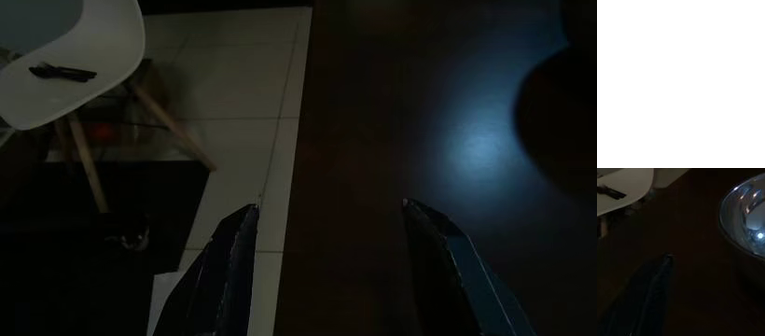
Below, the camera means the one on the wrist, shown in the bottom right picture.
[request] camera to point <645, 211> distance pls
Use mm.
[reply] 448 mm
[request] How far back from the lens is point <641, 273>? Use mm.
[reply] 94 mm
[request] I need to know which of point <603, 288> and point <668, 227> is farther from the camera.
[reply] point <668, 227>
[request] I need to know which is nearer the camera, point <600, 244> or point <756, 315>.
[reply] point <756, 315>
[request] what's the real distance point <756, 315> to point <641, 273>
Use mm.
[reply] 177 mm
